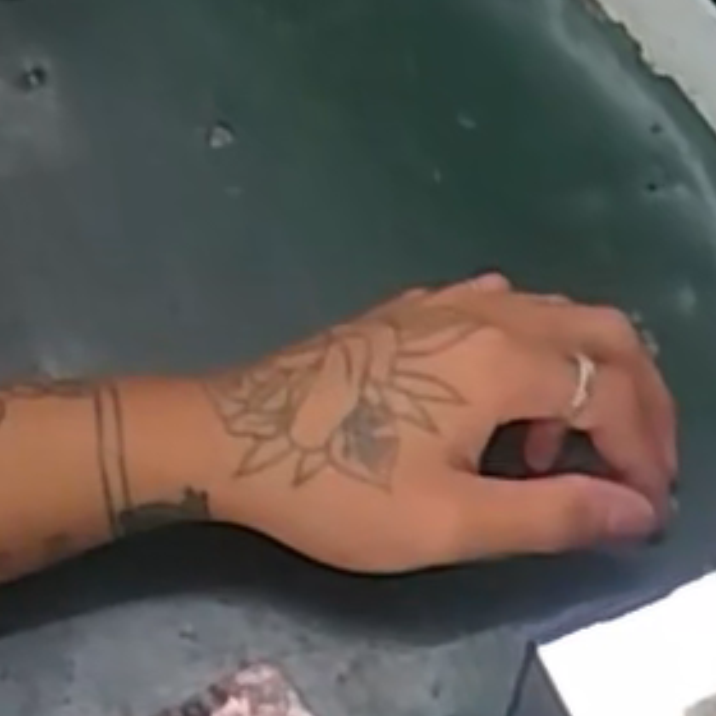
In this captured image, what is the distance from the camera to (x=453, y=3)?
1.939ft

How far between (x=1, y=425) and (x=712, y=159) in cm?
28.0

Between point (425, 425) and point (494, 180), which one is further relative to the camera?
point (494, 180)

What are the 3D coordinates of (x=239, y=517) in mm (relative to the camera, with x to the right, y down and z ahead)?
(-36, 48, 453)

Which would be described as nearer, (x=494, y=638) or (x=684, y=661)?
(x=684, y=661)

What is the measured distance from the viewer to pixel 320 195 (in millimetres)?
555

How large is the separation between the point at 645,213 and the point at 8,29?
26.1 cm

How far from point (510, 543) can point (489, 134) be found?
18.1 cm

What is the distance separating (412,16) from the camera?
58.9cm

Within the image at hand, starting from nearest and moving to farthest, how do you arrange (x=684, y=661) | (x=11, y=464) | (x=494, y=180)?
(x=684, y=661) → (x=11, y=464) → (x=494, y=180)

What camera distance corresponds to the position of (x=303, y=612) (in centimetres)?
48.3

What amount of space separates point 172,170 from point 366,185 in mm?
73

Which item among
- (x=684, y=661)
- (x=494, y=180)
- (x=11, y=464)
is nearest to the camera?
(x=684, y=661)

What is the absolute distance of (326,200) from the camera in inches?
21.82

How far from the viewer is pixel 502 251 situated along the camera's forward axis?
53.7 centimetres

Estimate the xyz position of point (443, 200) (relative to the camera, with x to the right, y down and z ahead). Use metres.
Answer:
(0.031, -0.058, 0.556)

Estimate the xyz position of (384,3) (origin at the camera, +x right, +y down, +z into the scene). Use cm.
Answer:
(1.1, -13.9, 59.4)

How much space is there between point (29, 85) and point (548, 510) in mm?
268

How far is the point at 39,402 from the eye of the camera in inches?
17.62

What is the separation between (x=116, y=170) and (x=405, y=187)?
10.7 centimetres

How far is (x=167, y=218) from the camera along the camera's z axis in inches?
21.66

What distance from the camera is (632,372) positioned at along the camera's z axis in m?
0.475

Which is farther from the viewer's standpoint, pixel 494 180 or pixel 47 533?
pixel 494 180
